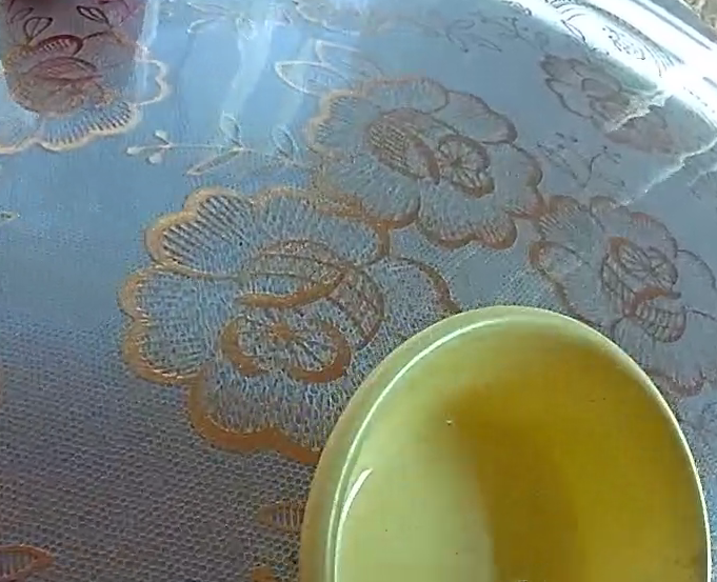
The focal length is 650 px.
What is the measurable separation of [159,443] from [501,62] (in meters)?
0.289

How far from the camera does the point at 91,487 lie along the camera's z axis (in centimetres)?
15.3

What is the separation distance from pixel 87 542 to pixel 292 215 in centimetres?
13.2

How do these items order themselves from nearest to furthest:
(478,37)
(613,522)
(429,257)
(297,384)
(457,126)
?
(613,522)
(297,384)
(429,257)
(457,126)
(478,37)

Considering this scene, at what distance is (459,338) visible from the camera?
0.135 m

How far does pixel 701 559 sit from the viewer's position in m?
0.139

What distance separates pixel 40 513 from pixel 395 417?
95mm

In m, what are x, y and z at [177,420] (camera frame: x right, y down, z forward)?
(-0.050, 0.035, 0.172)

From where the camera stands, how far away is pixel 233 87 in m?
0.269

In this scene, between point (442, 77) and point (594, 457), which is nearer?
point (594, 457)

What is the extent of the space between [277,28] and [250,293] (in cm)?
17.0

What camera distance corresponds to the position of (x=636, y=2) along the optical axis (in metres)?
0.535

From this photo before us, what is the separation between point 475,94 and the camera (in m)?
0.321

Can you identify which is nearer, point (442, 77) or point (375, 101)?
point (375, 101)

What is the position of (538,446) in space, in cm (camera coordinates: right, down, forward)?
(4.5, 3.8, 15.3)

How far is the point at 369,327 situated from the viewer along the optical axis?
210 millimetres

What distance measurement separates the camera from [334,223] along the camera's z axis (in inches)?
9.21

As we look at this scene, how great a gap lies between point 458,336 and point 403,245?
105mm

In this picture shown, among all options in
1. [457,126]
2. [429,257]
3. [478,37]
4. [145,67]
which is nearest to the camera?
[429,257]

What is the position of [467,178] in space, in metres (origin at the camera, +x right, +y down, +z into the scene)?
(0.046, -0.049, 0.274)

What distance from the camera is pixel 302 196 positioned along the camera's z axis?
0.781 feet

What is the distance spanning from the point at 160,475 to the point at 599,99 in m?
0.331

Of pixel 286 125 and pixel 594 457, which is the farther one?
pixel 286 125
